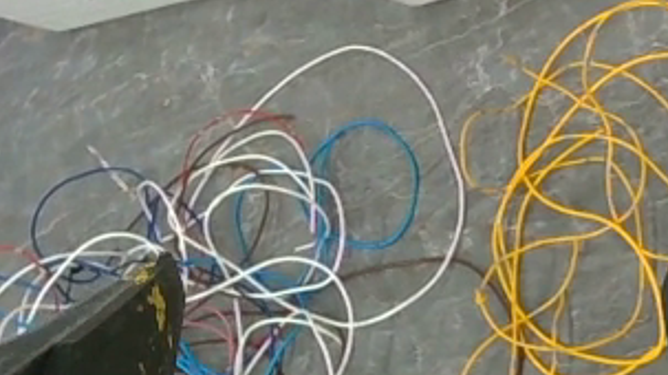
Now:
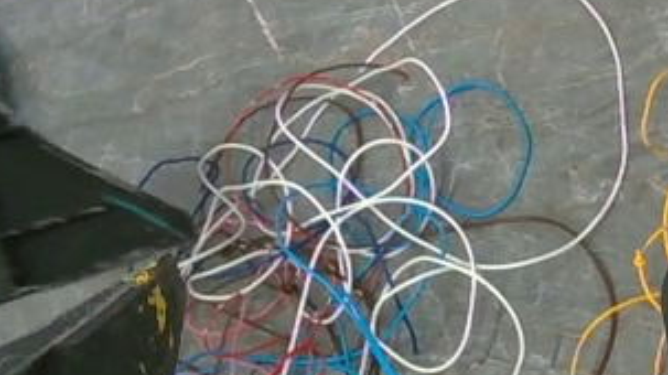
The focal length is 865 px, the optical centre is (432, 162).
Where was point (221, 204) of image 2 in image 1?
hidden
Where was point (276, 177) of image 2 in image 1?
hidden
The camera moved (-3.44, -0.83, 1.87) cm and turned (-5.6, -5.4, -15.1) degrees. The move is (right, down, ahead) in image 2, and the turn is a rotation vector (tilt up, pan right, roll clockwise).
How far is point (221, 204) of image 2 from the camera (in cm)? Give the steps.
Match in image 1: hidden, so can't triangulate
Depth ≈ 48.4 cm
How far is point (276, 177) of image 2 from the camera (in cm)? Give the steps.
Match in image 1: hidden, so can't triangulate
Depth ≈ 47.5 cm
